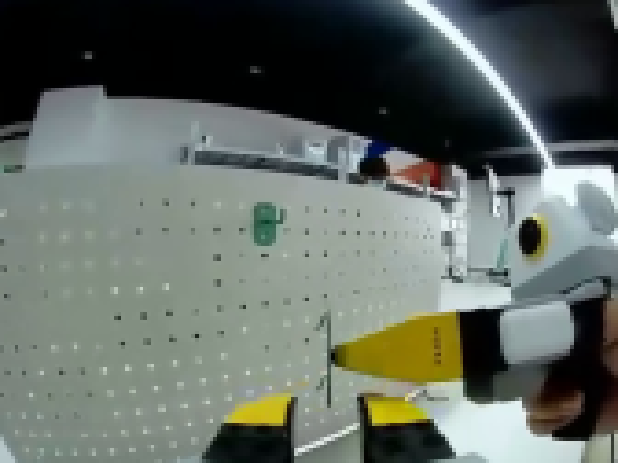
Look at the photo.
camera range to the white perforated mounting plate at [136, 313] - 21.4 cm.
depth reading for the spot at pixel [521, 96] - 242.4 cm.
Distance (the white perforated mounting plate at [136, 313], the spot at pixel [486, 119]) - 427.1 cm.
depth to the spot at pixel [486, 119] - 311.5 cm.
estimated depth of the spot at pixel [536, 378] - 7.6 cm.
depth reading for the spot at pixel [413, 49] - 209.3 cm.
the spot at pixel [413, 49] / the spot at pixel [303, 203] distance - 265.4 cm.
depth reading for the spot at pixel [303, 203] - 31.5 cm.
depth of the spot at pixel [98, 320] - 19.2 cm.
